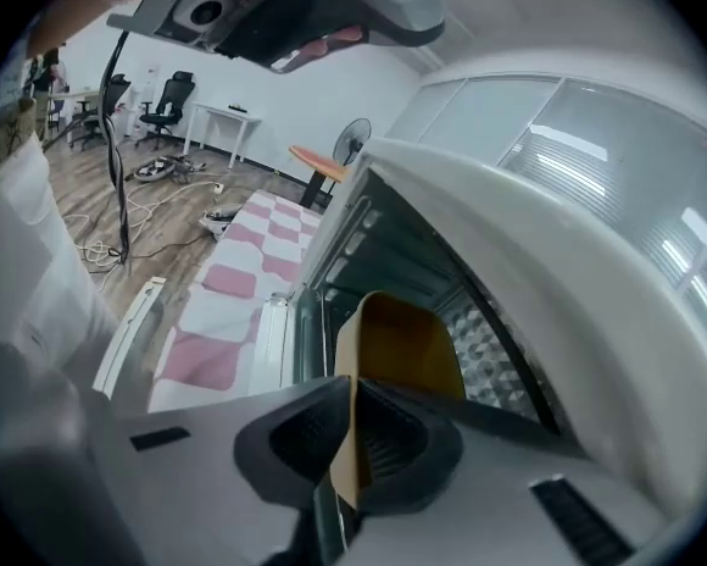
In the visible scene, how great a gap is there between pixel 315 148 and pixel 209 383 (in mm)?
3088

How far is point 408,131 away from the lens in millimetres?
1777

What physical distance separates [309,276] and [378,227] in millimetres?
109

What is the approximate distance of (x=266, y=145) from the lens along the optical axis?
2.233 metres

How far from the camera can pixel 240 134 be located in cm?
191.6

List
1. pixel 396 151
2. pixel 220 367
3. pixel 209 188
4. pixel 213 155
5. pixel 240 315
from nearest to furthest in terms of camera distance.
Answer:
1. pixel 396 151
2. pixel 220 367
3. pixel 240 315
4. pixel 209 188
5. pixel 213 155

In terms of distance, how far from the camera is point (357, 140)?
2227mm

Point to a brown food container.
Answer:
(406, 339)

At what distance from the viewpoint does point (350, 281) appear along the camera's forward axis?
0.812 feet

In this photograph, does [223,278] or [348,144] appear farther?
[348,144]

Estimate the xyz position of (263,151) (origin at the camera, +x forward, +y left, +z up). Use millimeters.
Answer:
(2277, 1344, 1963)

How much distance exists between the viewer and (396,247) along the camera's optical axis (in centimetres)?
21.7

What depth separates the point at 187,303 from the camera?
201 mm

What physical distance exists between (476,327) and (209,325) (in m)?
0.374

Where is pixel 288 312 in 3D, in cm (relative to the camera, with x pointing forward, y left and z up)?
(25.2, 9.3, -4.2)

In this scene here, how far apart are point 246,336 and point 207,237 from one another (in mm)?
1348

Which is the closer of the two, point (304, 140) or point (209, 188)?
point (209, 188)

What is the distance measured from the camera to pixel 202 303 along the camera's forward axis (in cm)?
21.6
